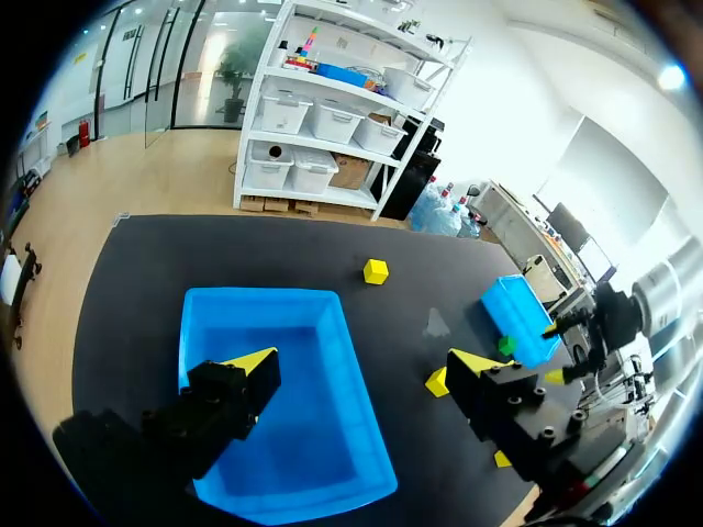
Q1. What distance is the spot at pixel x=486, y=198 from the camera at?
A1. 303 centimetres

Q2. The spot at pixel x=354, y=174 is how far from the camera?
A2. 165 centimetres

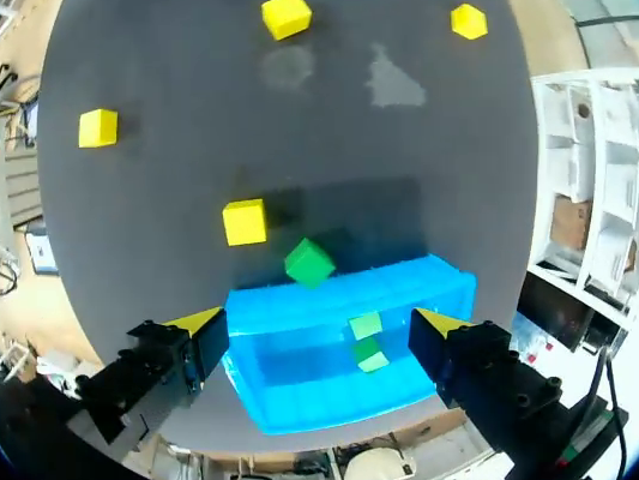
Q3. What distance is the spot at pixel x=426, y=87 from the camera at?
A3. 19 centimetres

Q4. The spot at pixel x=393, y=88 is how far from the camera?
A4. 19 centimetres

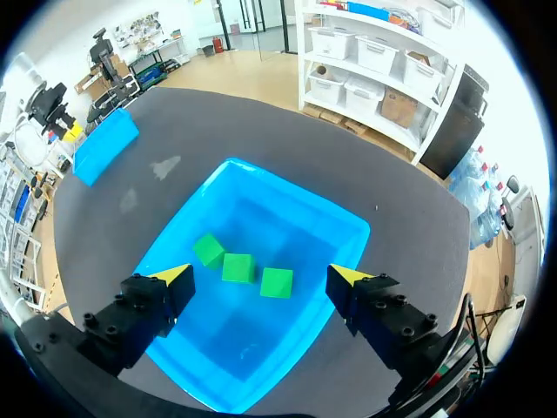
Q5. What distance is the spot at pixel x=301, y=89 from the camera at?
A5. 131 centimetres

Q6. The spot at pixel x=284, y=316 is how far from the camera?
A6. 18 centimetres

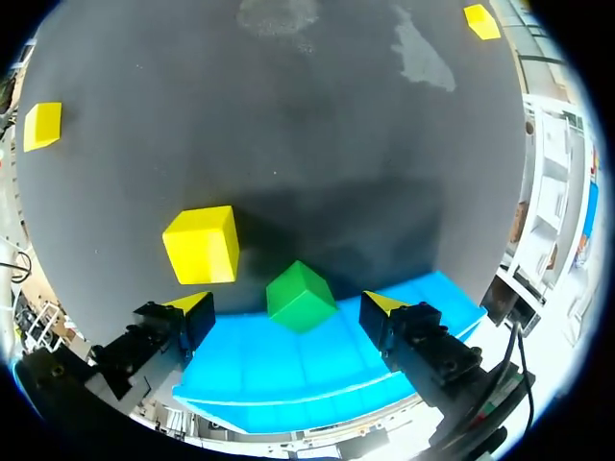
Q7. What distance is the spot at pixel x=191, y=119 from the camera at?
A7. 8 centimetres

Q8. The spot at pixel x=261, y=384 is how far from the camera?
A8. 8 centimetres

